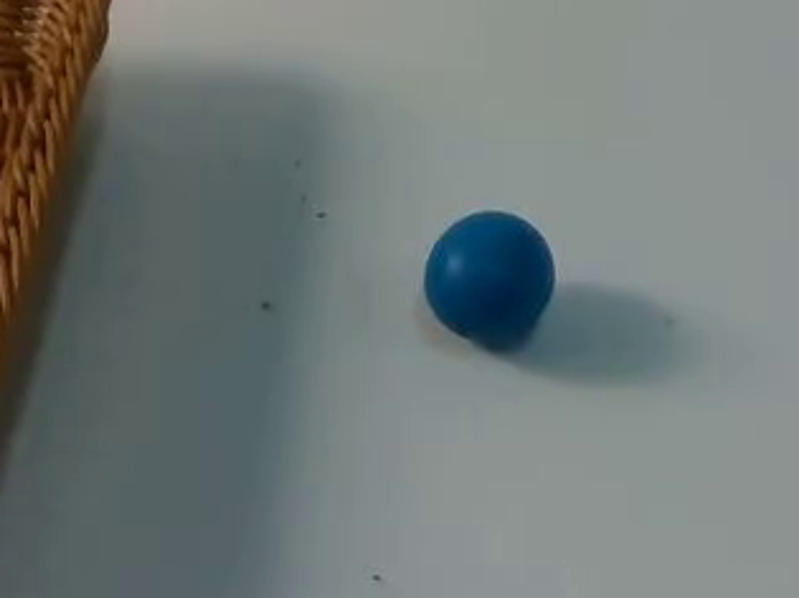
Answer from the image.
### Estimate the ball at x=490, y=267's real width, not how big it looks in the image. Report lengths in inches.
1.6 in

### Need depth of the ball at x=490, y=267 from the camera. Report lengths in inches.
19.6 in

